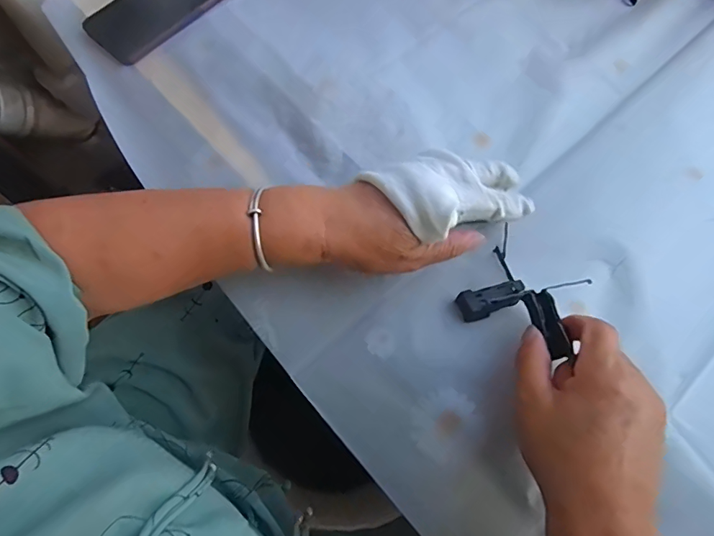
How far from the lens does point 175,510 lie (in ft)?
0.774

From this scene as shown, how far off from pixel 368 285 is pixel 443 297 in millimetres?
59

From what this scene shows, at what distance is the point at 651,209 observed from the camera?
0.375 metres

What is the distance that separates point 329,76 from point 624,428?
357 millimetres

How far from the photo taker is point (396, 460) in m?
0.309

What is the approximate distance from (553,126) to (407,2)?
0.199 metres

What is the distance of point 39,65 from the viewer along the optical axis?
0.575 m

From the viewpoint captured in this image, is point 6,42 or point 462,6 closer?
point 462,6

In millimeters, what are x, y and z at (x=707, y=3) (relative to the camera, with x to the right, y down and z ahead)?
(377, -286, 474)

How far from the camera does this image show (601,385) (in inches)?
9.70

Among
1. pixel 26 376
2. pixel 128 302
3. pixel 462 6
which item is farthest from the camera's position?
pixel 462 6

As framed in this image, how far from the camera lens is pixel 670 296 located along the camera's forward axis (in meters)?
0.342

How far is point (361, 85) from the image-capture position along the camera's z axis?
1.334 feet

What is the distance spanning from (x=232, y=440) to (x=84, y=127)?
0.530 metres

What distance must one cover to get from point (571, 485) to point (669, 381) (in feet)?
0.445

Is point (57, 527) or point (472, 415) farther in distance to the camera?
point (472, 415)

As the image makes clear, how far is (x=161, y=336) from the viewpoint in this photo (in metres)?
0.396

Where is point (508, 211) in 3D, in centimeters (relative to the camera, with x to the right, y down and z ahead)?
(10.6, -4.0, 30.8)

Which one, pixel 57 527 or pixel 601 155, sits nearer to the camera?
pixel 57 527

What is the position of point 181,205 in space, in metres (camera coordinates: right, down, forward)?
(-0.119, -0.042, 0.281)

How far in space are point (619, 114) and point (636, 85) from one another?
4.5 centimetres

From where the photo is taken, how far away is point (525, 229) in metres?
0.367

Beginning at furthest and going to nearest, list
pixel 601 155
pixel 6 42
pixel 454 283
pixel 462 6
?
pixel 6 42, pixel 462 6, pixel 601 155, pixel 454 283
